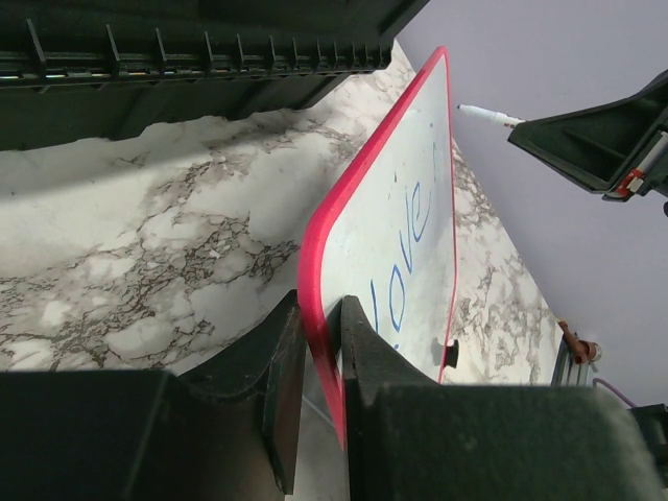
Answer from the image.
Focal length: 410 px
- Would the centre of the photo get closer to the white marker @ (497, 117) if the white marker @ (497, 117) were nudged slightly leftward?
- Yes
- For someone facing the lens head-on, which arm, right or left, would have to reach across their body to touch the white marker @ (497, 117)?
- Right
